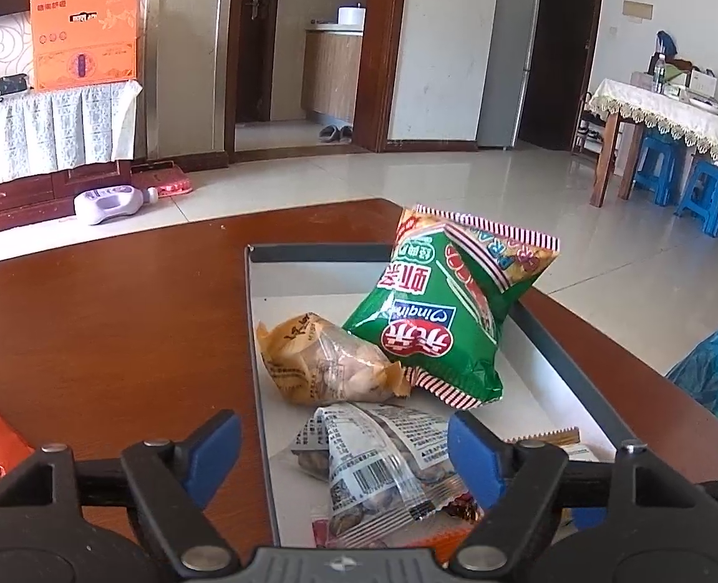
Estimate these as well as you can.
### How much distance lies between pixel <685, 42> and pixel <335, 388>, point to point? Give it in m. Digits only.
4.57

### Camera distance of pixel <231, 146>? Give it in m. Digits only.
2.27

### From the camera, how far is pixel <4, 121>? Give it in m. Digits only.
1.23

### Which is nearer in depth, pixel <488, 83> or pixel <335, 388>?
pixel <335, 388>

